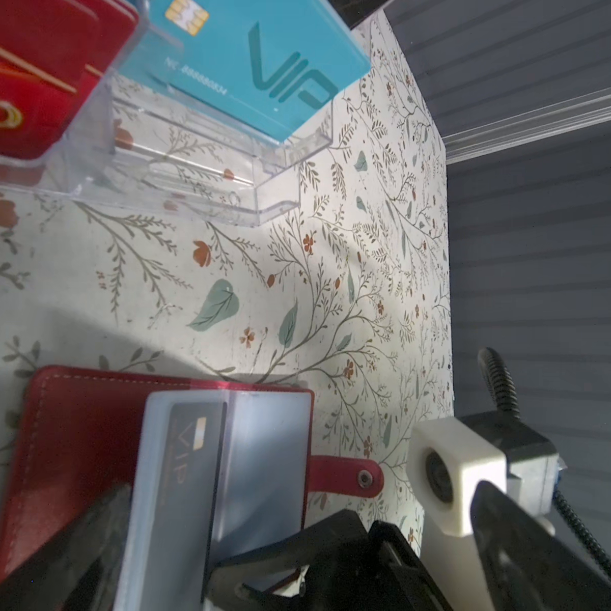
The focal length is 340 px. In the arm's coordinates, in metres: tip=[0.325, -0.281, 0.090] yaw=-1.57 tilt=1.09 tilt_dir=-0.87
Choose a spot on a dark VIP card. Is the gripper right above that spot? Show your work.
Dark VIP card: pixel (195, 431)
Where the gripper would land: (176, 472)
Offset right in the picture ≈ 0.011 m
Offset up in the picture ≈ 0.012 m
Picture right, in the arm's axes = (cos(yaw), sin(yaw)) = (cos(-1.57), sin(-1.57)) = (0.001, -1.000)
Picture up, in the arm's axes = (-sin(yaw), cos(yaw)) = (1.000, 0.001)
Move = offset right × picture right + offset up × picture up = 0.011 × (0.001, -1.000) + 0.012 × (1.000, 0.001) = (0.012, -0.011) m
Target = tip + move = (0.325, -0.281) + (0.012, -0.011) = (0.337, -0.292) m
Length of the move = √(0.012² + (-0.011)²) = 0.016 m
Lined up (within 0.02 m)? 0.016 < 0.02, so yes
